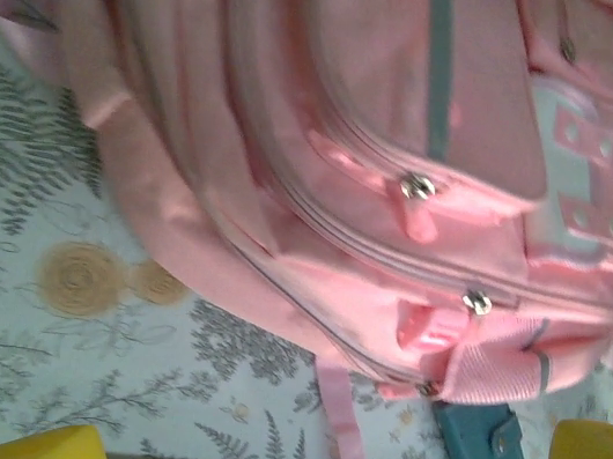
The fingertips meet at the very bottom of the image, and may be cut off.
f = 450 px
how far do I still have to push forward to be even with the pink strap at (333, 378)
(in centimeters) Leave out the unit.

17.3

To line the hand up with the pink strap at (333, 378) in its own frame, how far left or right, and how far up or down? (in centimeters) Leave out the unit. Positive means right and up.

(+0.8, -12.0)

